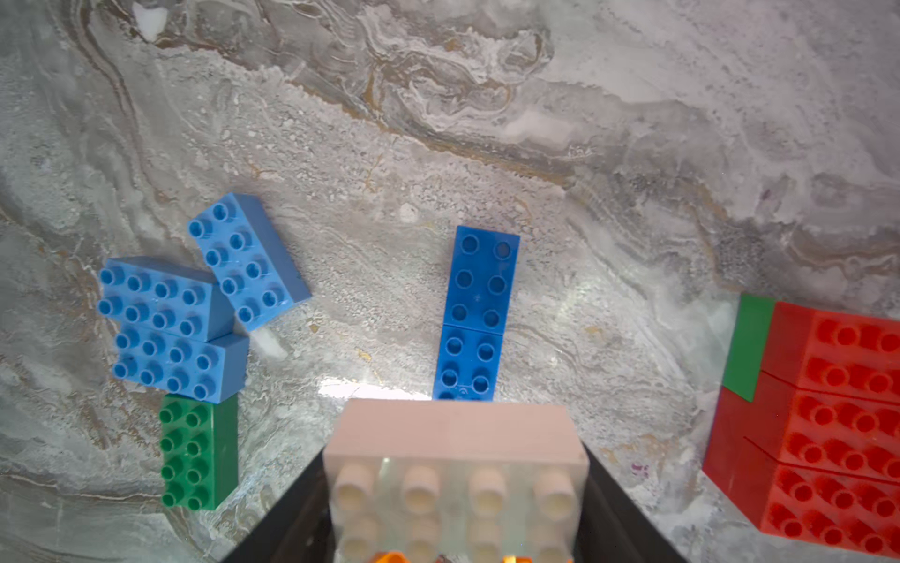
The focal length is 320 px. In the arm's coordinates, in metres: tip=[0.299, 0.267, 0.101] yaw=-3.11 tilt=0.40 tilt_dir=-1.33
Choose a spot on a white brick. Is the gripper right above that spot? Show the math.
White brick: at (455, 468)
Spot straight below the gripper: (452, 455)
Error right in the picture ≈ 0.002 m
Error up in the picture ≈ 0.014 m, after correcting for the viewing angle (in raw pixels, the point is below the landing spot)
Picture right, in the arm's axes = (cos(yaw), sin(yaw)) = (cos(-3.11), sin(-3.11)) = (-1.000, -0.032)
Picture up, in the arm's axes = (-sin(yaw), cos(yaw)) = (0.032, -1.000)
Move = error right * picture right + error up * picture up = 0.002 * (-1.000, -0.032) + 0.014 * (0.032, -1.000) = (-0.002, -0.014) m
Target = tip + move = (0.299, 0.267) + (-0.002, -0.014) = (0.297, 0.253) m
Length of the move = sqrt((-0.002)^2 + (-0.014)^2) = 0.014 m
Lined up (within 0.02 m)? 0.014 < 0.02, so yes
